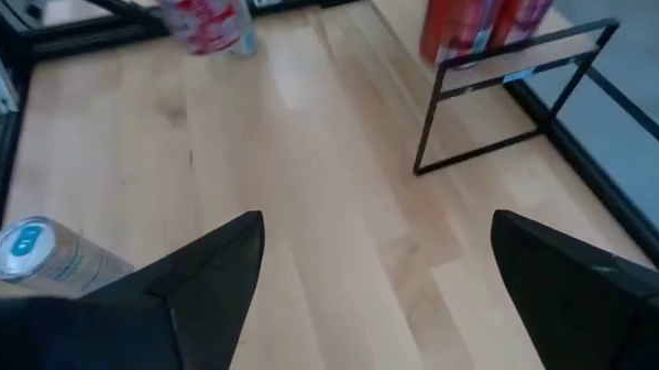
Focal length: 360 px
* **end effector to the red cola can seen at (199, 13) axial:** 26.7 cm
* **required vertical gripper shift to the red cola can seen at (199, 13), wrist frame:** up: 7.6 cm
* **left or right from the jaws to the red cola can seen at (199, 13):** left
